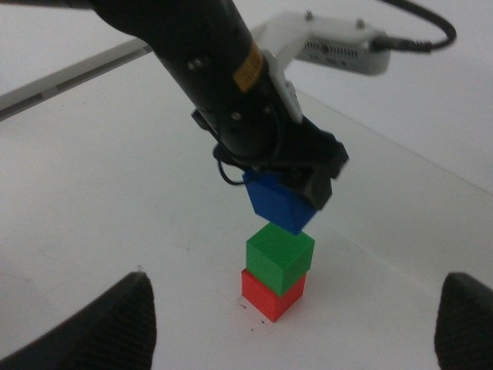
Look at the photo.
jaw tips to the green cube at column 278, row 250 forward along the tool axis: 30.7cm
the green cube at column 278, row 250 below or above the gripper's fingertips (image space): above
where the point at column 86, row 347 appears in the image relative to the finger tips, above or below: below
